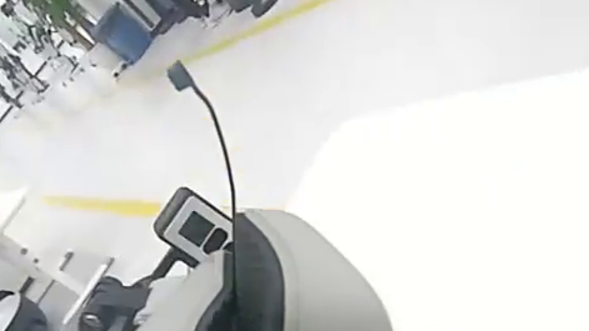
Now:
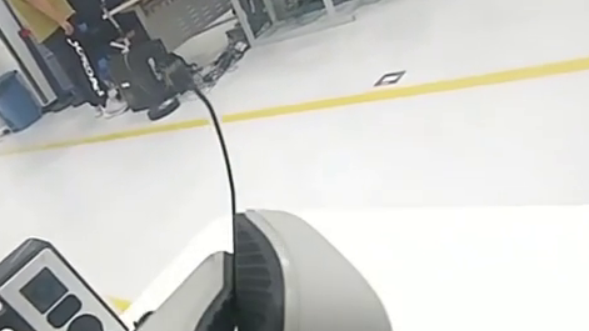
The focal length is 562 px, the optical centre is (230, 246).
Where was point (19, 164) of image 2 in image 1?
[144, 94]
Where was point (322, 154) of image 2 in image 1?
[445, 9]
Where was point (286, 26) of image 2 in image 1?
out of view
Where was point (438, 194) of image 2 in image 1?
out of view
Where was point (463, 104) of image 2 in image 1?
out of view
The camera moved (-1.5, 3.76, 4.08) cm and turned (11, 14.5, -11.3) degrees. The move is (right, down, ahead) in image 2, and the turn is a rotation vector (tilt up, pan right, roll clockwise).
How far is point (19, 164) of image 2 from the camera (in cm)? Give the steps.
In image 1: (144, 94)
Lens distortion: small
Corrected for the turn = (144, 94) rotated by (-11, -14.5, 11.3) degrees = (19, 171)
Shift in y = 171 - 164 = 7 px, too small to triangulate
Depth by eye ~ 455.2 cm
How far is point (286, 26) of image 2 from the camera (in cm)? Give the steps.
In image 1: out of view, so can't triangulate
Depth by eye ~ 423.4 cm
